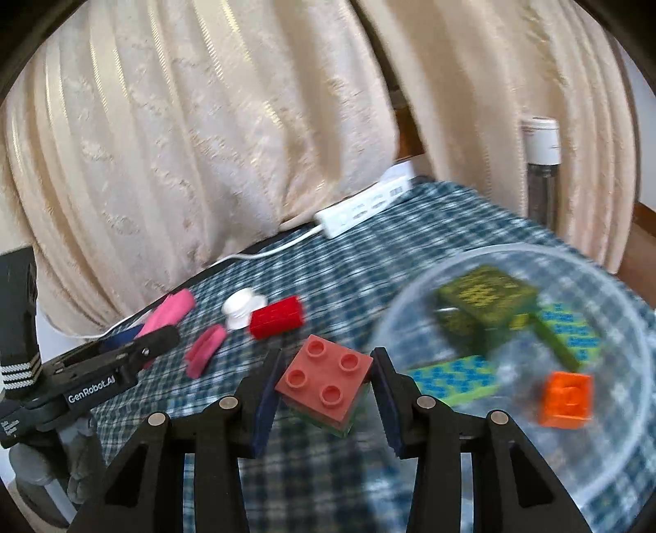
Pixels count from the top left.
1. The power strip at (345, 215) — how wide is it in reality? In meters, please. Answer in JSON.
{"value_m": 0.046}
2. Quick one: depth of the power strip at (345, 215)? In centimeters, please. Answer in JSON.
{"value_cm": 40.2}
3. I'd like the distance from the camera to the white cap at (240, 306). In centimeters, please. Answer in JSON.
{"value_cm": 31.7}
